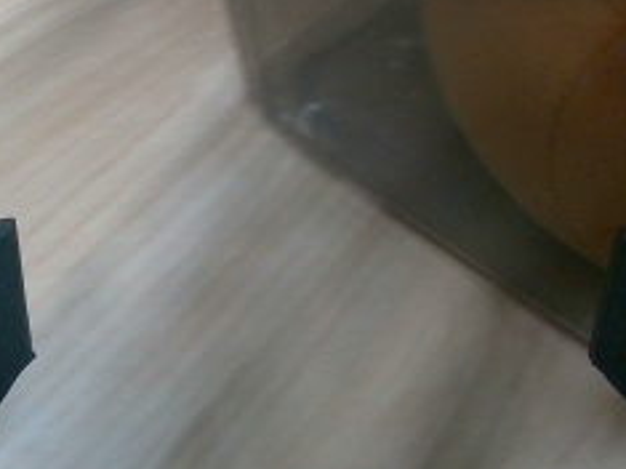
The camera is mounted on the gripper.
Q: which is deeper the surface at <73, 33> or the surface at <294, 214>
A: The surface at <73, 33>.
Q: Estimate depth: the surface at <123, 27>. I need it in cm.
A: About 18.9 cm.
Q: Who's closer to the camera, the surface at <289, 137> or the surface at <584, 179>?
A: The surface at <584, 179>.
